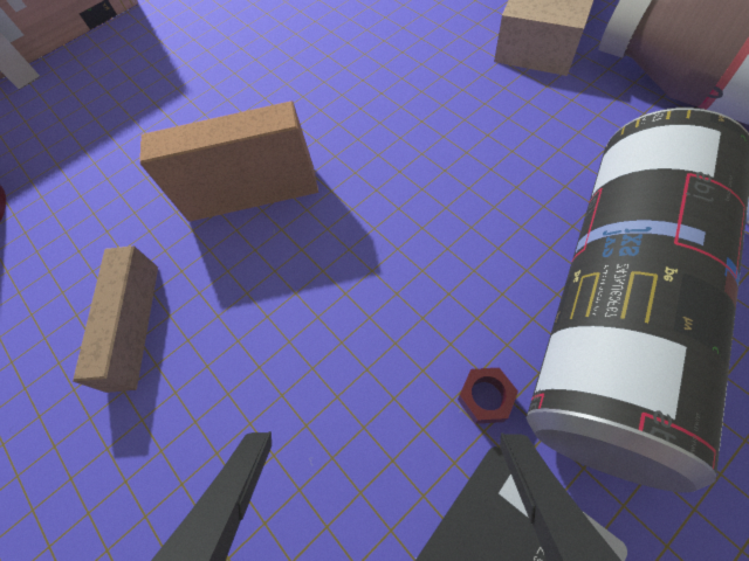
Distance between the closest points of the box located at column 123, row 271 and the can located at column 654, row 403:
0.16m
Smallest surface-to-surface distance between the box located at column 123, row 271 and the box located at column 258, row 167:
0.03m
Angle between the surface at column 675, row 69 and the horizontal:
89 degrees
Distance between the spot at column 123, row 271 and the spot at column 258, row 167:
0.07m
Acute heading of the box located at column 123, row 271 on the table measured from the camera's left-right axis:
86 degrees
